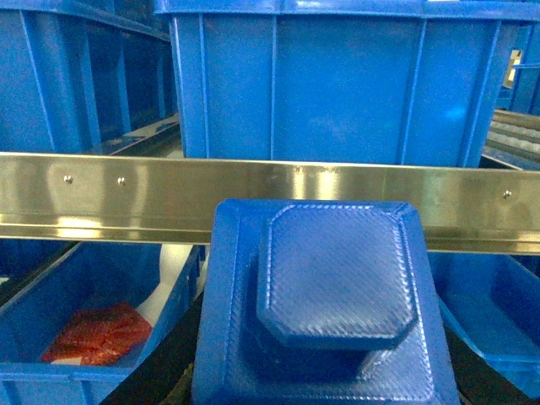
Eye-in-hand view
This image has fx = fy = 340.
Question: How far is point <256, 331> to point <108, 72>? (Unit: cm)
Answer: 46.8

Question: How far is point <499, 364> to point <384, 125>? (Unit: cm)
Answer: 56.8

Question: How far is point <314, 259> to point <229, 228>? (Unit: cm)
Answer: 1.8

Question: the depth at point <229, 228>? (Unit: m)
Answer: 0.068

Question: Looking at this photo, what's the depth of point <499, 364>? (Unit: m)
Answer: 0.636

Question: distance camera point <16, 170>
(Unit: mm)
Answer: 314

